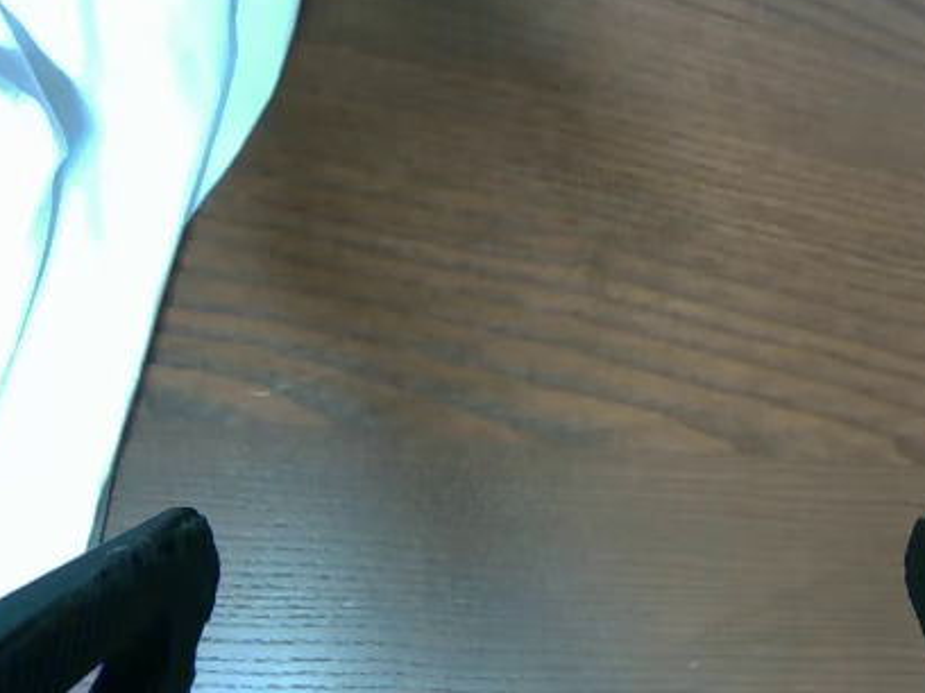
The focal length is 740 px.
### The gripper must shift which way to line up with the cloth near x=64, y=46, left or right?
left

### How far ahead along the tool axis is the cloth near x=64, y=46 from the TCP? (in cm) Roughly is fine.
16 cm

